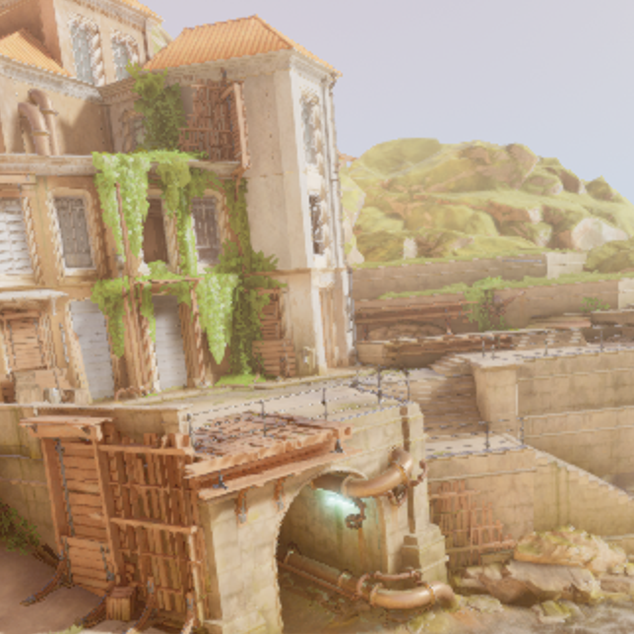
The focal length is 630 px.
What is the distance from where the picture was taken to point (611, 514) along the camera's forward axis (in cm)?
2002

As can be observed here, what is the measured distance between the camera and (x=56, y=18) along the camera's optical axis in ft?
91.0

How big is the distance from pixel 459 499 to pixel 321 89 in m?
18.8

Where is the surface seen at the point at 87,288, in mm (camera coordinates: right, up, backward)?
(-8658, 914, -24601)

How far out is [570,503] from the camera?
65.3 ft

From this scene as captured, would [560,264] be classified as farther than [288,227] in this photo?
Yes

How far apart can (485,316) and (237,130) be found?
45.2 feet

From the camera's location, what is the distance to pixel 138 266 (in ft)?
84.0

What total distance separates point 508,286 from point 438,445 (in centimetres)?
1230

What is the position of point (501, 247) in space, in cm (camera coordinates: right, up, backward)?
(1031, 367, -3583)

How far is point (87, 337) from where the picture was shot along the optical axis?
24754mm

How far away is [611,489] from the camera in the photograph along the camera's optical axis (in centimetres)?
2002

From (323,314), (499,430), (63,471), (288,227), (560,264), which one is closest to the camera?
(63,471)

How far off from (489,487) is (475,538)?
1766 mm

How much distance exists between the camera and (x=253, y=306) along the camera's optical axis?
2754 cm

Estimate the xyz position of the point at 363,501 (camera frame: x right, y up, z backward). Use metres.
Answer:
(1.43, -5.69, -18.65)

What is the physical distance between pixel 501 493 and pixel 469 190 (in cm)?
2668

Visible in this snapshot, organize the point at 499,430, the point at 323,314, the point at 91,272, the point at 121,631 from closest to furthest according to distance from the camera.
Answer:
the point at 121,631 < the point at 499,430 < the point at 91,272 < the point at 323,314

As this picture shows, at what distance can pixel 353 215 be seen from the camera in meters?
40.4

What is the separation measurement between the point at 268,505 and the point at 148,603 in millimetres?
3777

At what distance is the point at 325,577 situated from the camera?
19407 millimetres

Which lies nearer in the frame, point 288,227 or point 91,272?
point 91,272

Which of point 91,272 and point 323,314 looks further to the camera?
point 323,314
